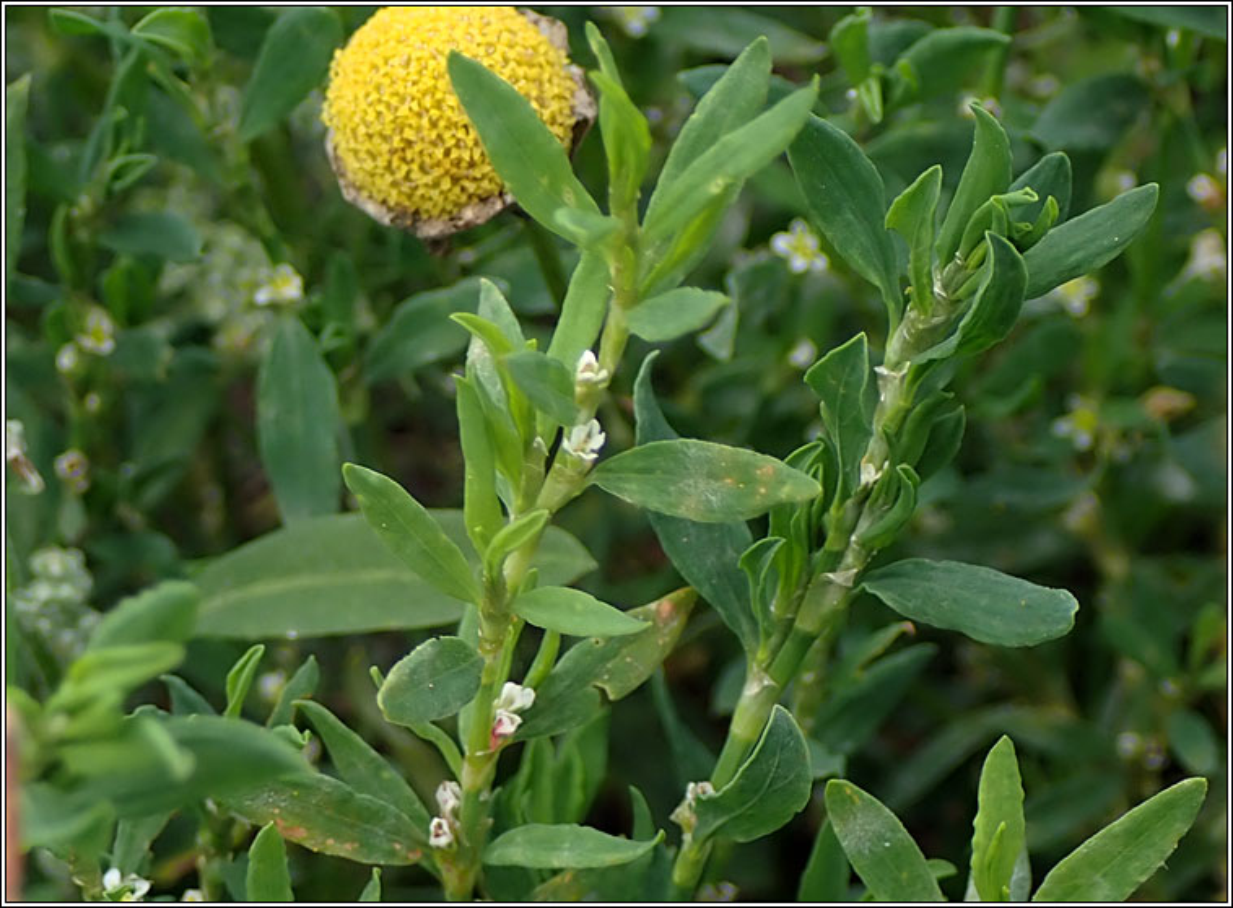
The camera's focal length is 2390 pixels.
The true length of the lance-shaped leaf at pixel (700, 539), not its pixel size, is 11 mm.
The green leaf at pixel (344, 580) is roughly 5 mm across.
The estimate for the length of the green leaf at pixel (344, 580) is 17 mm.
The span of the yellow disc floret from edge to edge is 11 mm.
